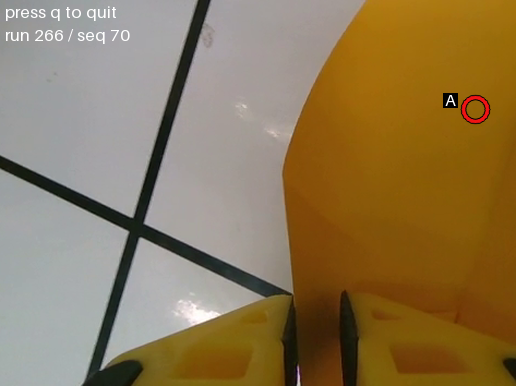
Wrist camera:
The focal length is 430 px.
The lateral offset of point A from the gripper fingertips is 3.3 centimetres right.
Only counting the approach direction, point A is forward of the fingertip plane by 1.8 centimetres.
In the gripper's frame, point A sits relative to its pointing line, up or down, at 4.1 centimetres up.
